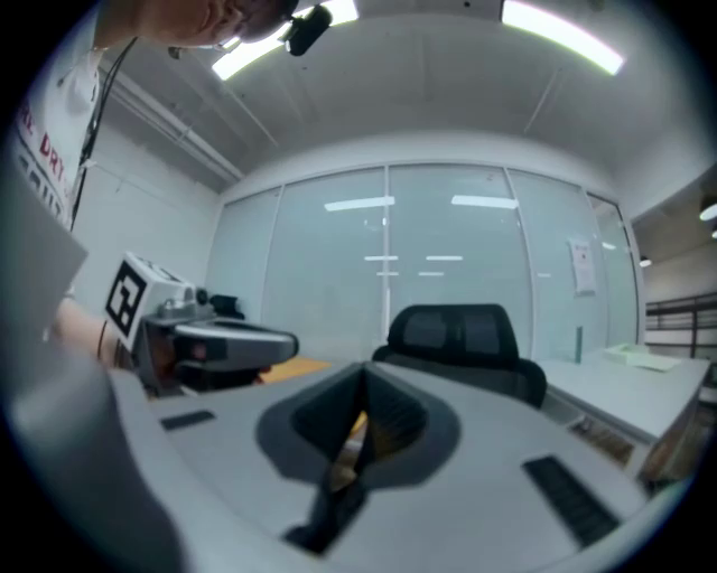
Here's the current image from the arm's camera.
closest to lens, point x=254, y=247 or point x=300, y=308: Point x=300, y=308
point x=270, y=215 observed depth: 1.50 meters
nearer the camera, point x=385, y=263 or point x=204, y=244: Point x=385, y=263
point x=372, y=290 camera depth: 1.14 meters
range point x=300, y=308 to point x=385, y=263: 0.71 meters
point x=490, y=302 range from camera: 0.96 meters
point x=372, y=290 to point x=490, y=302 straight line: 0.80 meters
